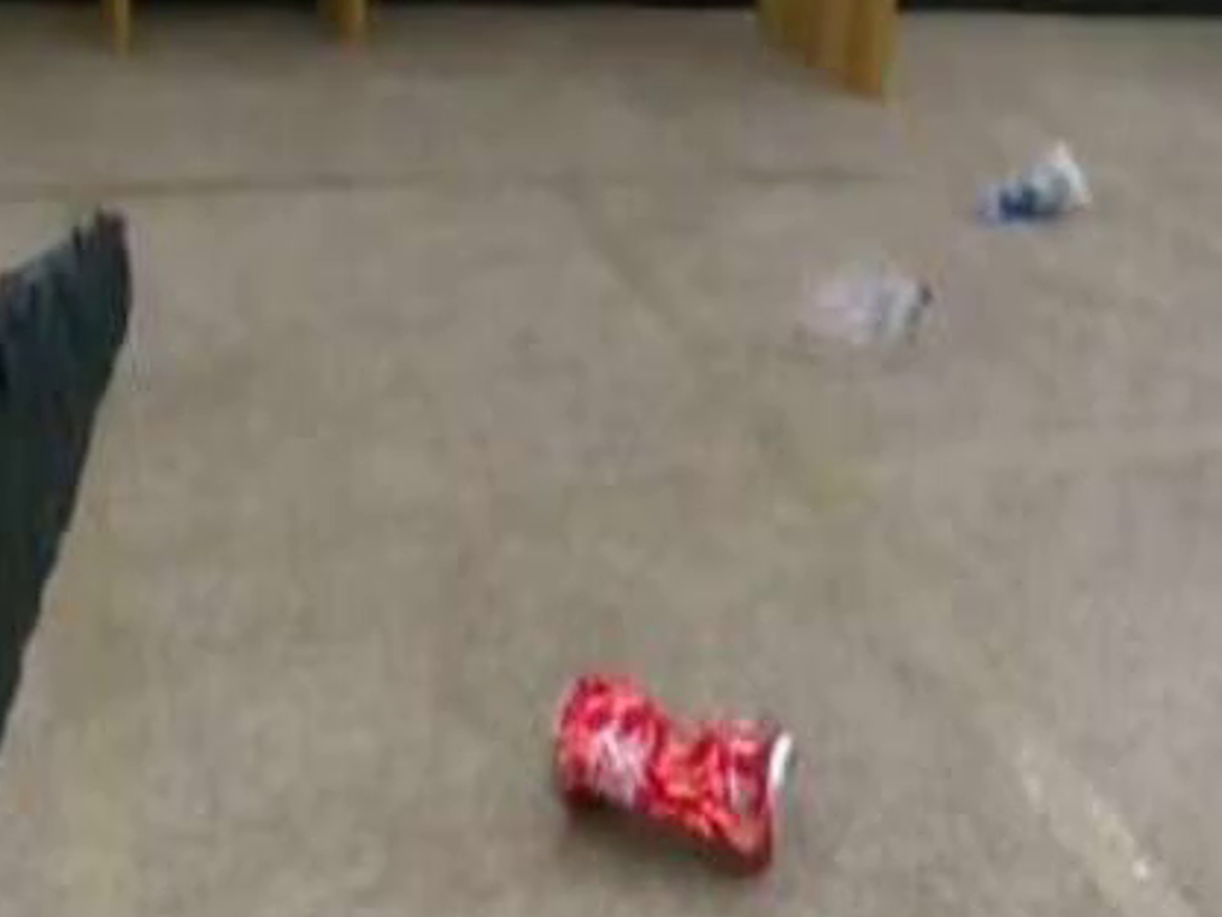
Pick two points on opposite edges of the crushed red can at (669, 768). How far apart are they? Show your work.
Real size ≈ 12.3 cm
Opposite edges: (555, 732), (776, 803)
Apparent size = sqrt((776 - 555)^2 + (803 - 732)^2) = 232 px
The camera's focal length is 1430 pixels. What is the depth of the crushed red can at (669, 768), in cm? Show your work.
Depth = focal length * real size / apparent size = 1430 * 12.3 / 232 = 75.8 cm
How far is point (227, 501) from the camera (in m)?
1.041
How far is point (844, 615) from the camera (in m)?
0.994
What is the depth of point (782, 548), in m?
1.059
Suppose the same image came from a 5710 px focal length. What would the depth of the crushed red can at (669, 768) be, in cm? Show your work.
Depth = focal length * real size / apparent size = 5710 * 12.3 / 232 = 302.7 cm
